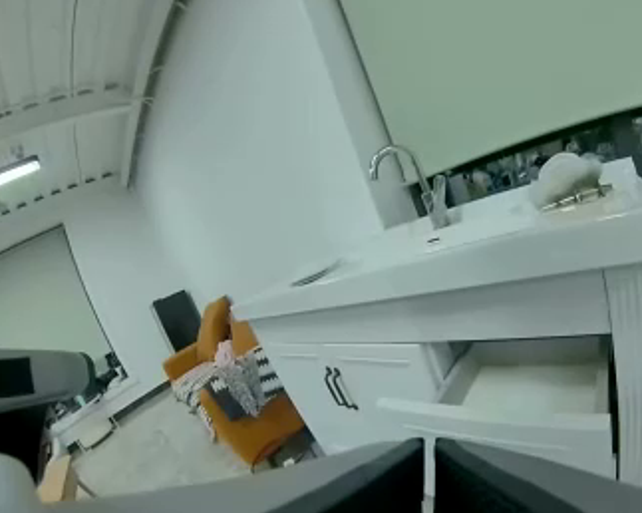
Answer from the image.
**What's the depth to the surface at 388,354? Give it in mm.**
Approx. 525 mm.

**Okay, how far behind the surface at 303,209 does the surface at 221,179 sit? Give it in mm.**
Approx. 562 mm.

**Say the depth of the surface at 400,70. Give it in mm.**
Approx. 1005 mm.

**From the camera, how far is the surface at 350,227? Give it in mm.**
Approx. 1177 mm.

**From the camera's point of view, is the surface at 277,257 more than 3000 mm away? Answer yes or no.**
No.

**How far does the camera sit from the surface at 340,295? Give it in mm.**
Approx. 505 mm.

